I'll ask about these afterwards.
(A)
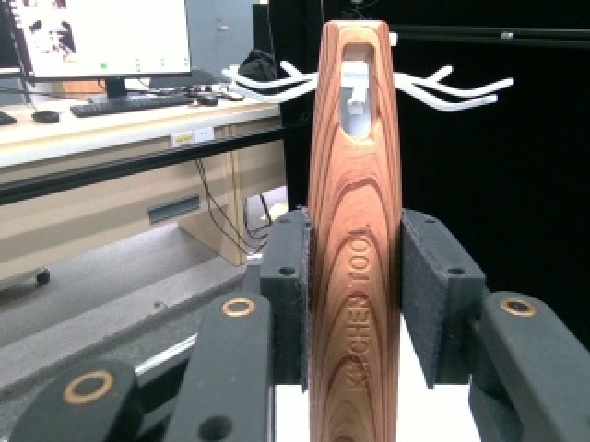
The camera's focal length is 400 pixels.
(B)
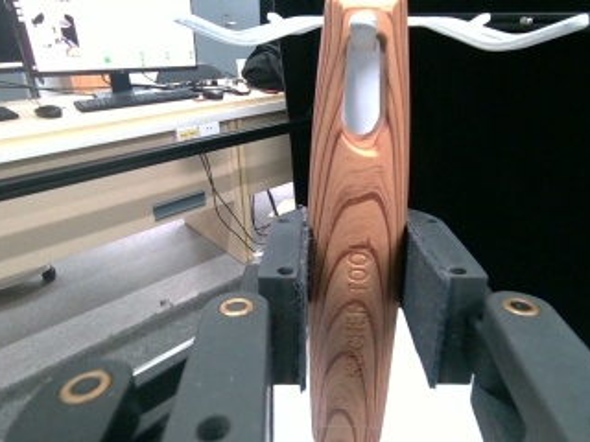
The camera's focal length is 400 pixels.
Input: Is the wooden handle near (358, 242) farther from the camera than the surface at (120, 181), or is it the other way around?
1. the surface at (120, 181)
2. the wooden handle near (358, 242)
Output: 1
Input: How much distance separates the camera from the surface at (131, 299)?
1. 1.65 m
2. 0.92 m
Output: 1
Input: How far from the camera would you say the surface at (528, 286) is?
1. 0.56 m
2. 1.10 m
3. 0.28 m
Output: 2
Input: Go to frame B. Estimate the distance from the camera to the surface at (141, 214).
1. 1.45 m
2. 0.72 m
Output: 1
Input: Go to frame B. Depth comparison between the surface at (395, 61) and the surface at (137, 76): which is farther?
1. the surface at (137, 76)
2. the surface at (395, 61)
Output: 1
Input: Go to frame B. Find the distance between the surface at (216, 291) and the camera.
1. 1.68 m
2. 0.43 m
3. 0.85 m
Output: 1
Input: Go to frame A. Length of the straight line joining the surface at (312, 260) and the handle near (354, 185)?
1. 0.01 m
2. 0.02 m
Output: 2
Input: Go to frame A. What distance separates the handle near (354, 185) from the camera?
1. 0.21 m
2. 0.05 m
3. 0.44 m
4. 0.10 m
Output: 4
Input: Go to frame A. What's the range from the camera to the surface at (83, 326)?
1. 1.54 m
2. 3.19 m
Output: 1
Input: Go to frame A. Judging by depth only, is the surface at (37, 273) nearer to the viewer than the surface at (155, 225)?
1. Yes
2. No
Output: 2
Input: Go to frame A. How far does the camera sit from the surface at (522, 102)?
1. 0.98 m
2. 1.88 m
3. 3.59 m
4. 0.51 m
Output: 1
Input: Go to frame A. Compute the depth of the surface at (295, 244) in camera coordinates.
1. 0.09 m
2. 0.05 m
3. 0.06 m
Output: 1
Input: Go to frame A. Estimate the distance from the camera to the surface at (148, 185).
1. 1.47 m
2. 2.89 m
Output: 1
